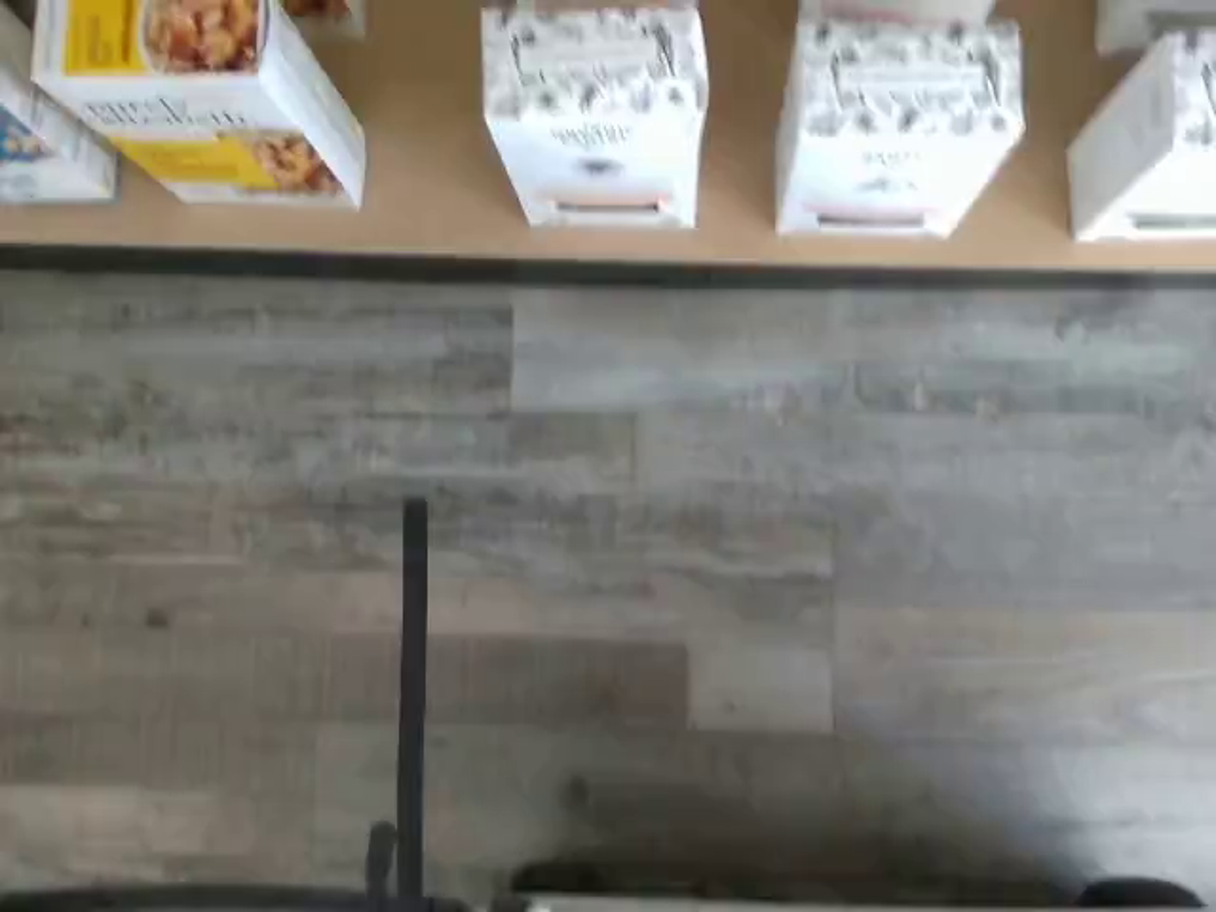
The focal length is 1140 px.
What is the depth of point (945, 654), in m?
0.84
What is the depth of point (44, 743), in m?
0.88
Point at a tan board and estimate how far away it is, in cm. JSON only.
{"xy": [441, 200], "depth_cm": 82.8}
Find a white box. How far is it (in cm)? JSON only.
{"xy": [597, 94], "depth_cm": 63.7}
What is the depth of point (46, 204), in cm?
84.1
